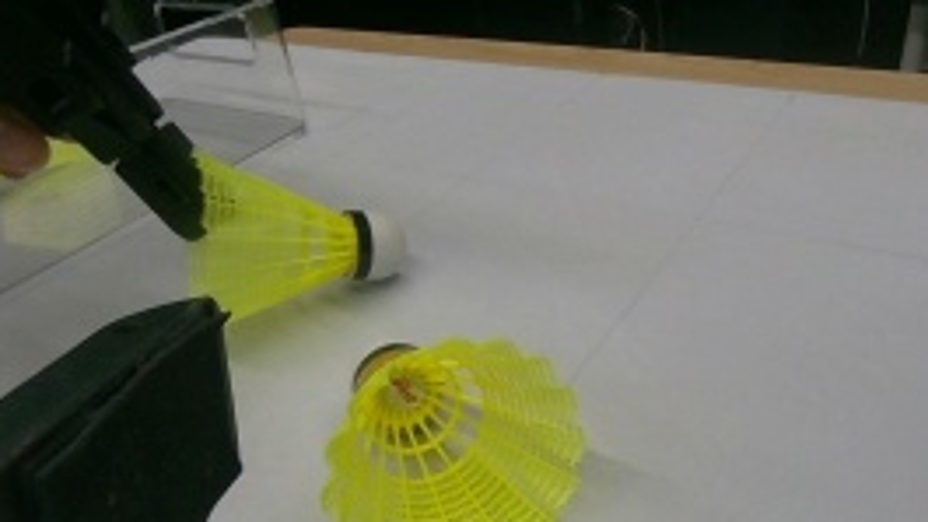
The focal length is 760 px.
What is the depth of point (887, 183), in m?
0.327
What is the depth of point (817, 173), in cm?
34.1
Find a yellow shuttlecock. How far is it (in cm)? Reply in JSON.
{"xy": [460, 443], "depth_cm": 21.4}
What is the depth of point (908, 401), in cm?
22.3
